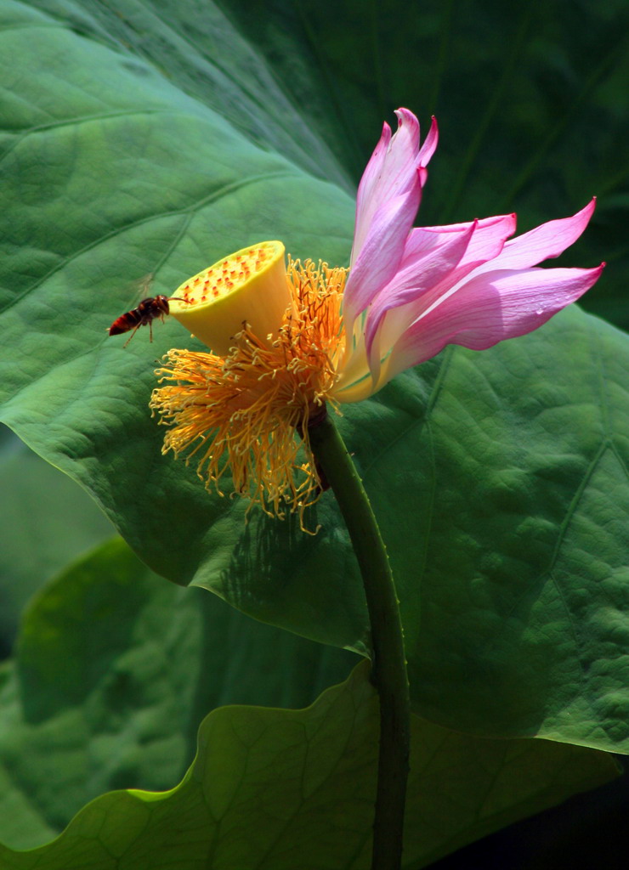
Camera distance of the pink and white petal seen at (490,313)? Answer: Estimated at 317 mm.
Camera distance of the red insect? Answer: Estimated at 355 mm.
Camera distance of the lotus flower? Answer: Estimated at 325 mm.
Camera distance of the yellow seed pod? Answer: Estimated at 324 mm.
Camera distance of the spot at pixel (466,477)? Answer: Estimated at 398 mm.
